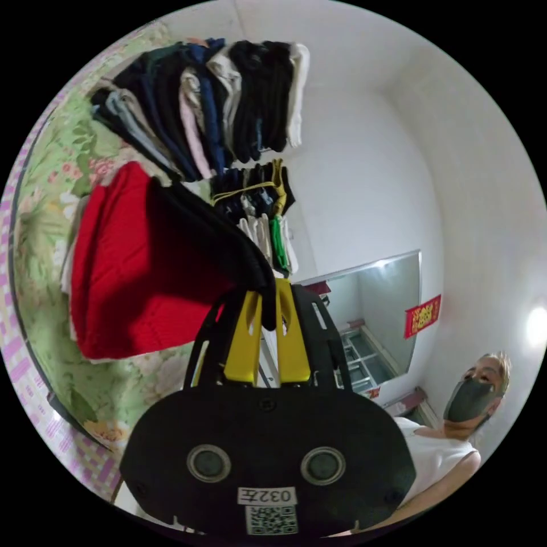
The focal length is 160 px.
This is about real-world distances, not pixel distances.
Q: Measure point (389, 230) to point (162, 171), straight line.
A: 176.8 centimeters.
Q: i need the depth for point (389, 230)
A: 130.7 centimeters.
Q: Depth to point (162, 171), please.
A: 33.8 centimeters.
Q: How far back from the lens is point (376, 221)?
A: 132.1 centimeters.
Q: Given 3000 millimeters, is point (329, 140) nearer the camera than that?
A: Yes.
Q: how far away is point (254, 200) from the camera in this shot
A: 67.1 centimeters.
